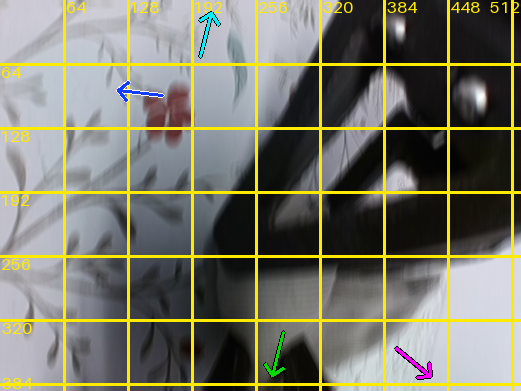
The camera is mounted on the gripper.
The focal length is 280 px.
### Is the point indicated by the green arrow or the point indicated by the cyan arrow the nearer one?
The point indicated by the green arrow.

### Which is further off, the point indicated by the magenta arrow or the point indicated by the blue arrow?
The point indicated by the magenta arrow.

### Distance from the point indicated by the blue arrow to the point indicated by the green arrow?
Approximately 95 mm.

